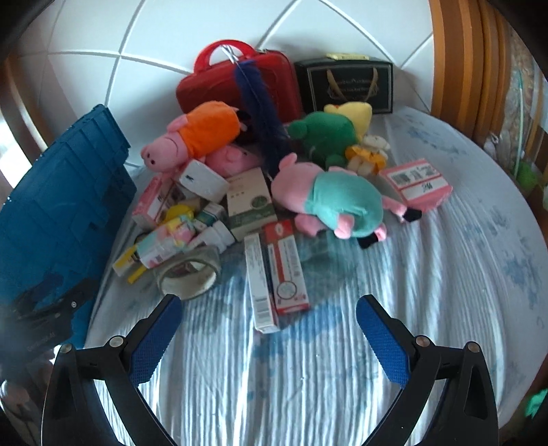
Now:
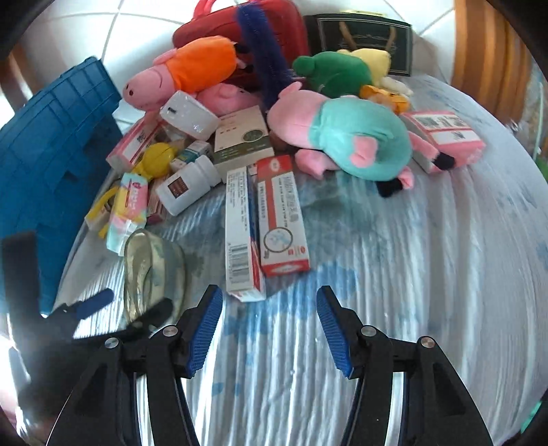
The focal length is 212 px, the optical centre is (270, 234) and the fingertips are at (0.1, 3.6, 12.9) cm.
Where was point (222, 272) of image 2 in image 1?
[247, 314]
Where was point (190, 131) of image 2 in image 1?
[206, 195]
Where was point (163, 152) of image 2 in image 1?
[184, 214]
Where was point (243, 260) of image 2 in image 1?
[264, 307]
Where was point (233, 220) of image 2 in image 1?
[254, 278]
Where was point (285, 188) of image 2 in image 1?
[289, 250]
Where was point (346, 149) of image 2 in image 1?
[332, 222]
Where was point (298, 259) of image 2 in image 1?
[301, 303]
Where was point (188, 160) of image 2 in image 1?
[207, 223]
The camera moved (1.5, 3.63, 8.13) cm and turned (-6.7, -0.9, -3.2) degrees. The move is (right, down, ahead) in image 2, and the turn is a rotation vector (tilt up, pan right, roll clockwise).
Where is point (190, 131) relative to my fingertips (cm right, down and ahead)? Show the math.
In image 1: (206, 195)
Lens distortion: too large to triangulate
Depth: about 27.5 cm
Right of the camera: about -12.0 cm
Down from the camera: about -15.3 cm
Offset = (right, down, depth) - fingertips = (-12.0, -15.3, 27.5) - (0.1, 3.6, 12.9) = (-12.1, -18.9, 14.6) cm
Is that point where the fingertips would close? no
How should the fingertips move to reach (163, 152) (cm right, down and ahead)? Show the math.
In image 1: (184, 214)
Lens distortion: too large to triangulate
Depth: about 27.1 cm
Right of the camera: about -16.0 cm
Down from the camera: about -12.2 cm
Offset = (right, down, depth) - fingertips = (-16.0, -12.2, 27.1) - (0.1, 3.6, 12.9) = (-16.1, -15.8, 14.2) cm
Is that point where the fingertips would close? no
